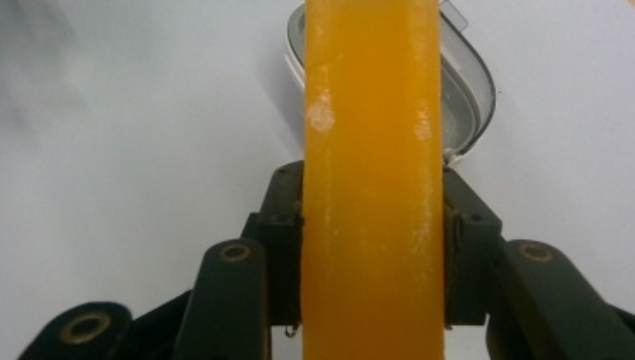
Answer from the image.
- farther from lens, the grey tray at pixel (468, 93) or the point at (231, 252): The grey tray at pixel (468, 93).
- the thick orange sponge at pixel (374, 178) depth estimate: 0.081 m.
- farther item, the point at (76, 121) vs the point at (623, 328): The point at (76, 121).
- the point at (112, 105)/the point at (632, 212) closer to camera: The point at (632, 212).
- range to the point at (520, 135): 0.242 m.
- depth to the point at (233, 169): 0.244 m.
- the grey tray at pixel (468, 93)–the thick orange sponge at pixel (374, 178) distance: 0.143 m.
- real distance the point at (520, 135) to the point at (231, 252): 0.230 m.
